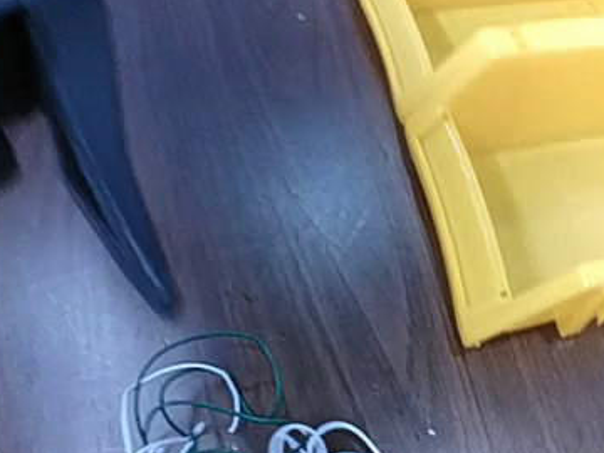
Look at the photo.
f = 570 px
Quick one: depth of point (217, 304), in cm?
Estimated at 28.3 cm.
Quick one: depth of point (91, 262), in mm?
305 mm.
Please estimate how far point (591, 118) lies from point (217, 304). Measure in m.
Roughly 0.224 m in a straight line.
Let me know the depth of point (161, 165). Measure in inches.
The camera is 13.0 in from point (161, 165).
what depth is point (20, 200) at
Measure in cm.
Maybe 33.5 cm.
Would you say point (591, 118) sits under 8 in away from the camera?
Nope.
